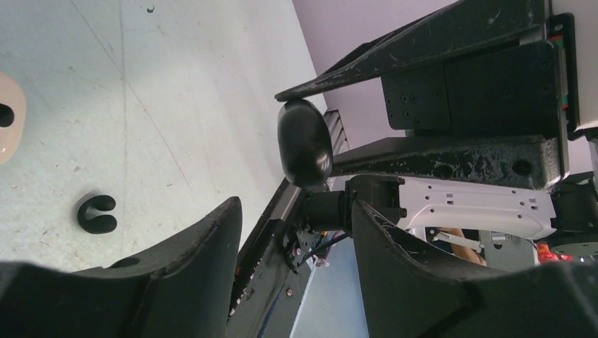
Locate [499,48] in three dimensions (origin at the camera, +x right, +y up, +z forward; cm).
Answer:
(8.8, 5.3, 13.3)

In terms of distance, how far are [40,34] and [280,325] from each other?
0.374 metres

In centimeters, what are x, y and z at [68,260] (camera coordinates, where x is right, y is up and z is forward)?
(-14.8, -5.8, 19.0)

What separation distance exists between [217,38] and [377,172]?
0.938ft

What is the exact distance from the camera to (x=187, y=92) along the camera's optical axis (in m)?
0.302

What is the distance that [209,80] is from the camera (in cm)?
33.3

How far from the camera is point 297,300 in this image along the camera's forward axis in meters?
0.432

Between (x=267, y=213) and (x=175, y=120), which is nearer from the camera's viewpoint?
(x=175, y=120)

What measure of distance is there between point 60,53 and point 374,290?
243mm

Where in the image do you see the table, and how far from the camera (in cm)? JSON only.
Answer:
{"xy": [197, 84], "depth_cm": 31.7}

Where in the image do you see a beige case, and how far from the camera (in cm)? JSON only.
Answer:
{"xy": [8, 130], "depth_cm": 15.6}

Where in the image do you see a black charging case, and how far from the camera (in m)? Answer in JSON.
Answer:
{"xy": [304, 149], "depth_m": 0.132}

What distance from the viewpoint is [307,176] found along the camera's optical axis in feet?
0.446

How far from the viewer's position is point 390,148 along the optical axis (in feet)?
0.546

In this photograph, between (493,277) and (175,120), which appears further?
(175,120)

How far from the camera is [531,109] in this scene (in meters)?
0.129

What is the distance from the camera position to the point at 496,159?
13.4 centimetres

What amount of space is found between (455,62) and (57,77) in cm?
24.3

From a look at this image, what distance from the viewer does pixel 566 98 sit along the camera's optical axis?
125 millimetres

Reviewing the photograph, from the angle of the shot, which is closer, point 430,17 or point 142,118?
point 430,17
